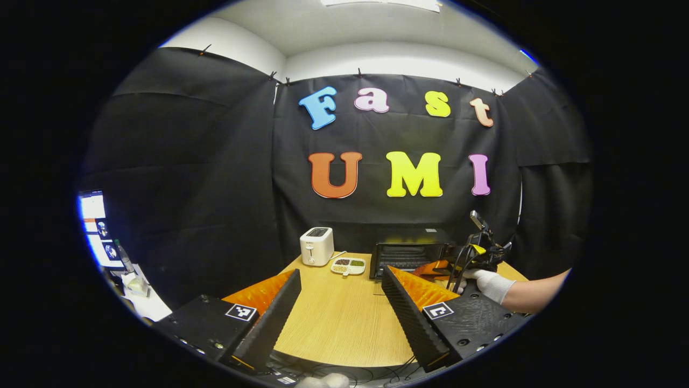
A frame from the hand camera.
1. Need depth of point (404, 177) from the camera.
0.919 m or so.
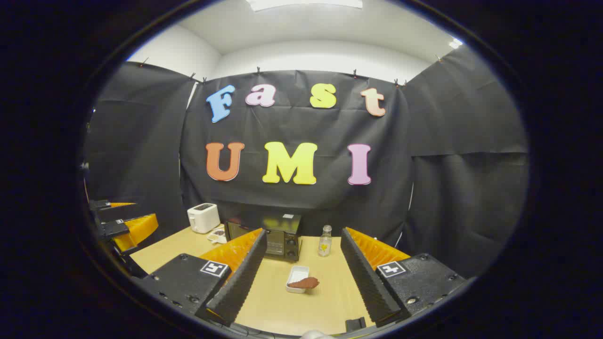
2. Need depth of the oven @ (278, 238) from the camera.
0.579 m or so.
